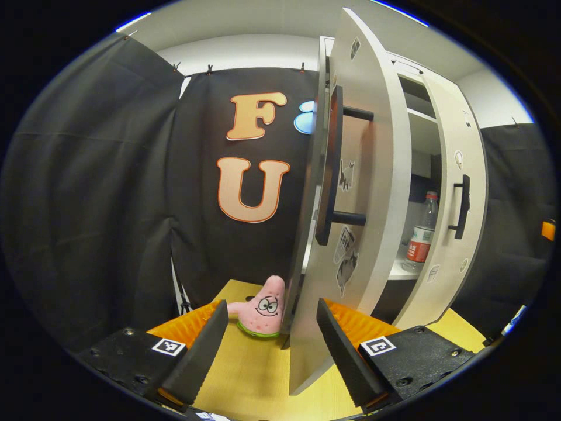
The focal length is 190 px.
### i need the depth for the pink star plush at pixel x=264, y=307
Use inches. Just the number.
18.8

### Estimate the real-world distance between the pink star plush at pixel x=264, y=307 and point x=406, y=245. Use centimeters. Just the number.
59.1

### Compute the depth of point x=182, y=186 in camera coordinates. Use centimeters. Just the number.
80.3

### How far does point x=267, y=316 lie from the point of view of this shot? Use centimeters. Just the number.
46.0

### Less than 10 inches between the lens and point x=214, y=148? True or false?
false

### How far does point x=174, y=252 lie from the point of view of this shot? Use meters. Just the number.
0.822

